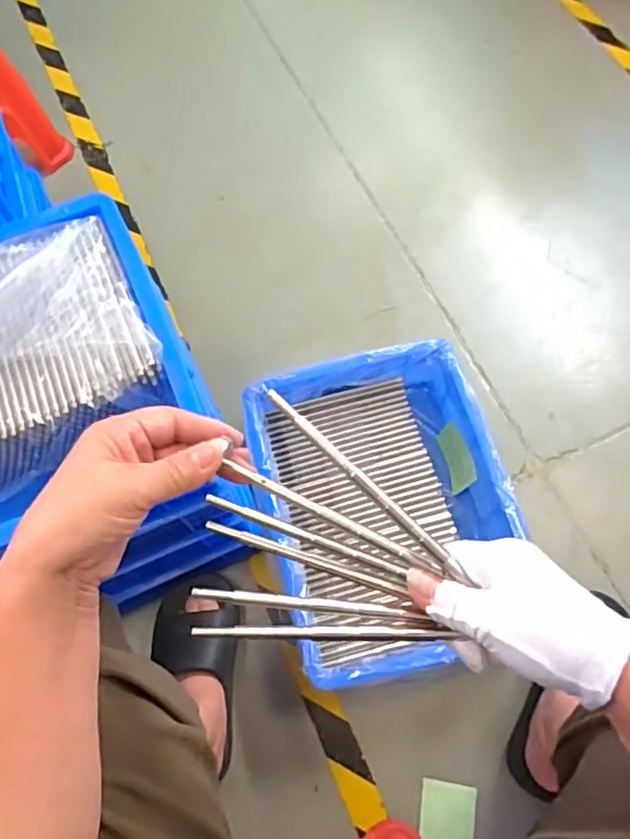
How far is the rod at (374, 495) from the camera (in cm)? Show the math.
Edge pixels: (269, 389), (471, 586)
Real size ~ 16.5 cm
Size in the image = sqrt((471 - 269)**2 + (586 - 389)**2) = 282 px
Focal length ~ 610 px
Depth = focal length * real size / size in the image = 610 * 16.5 / 282 = 35.7 cm
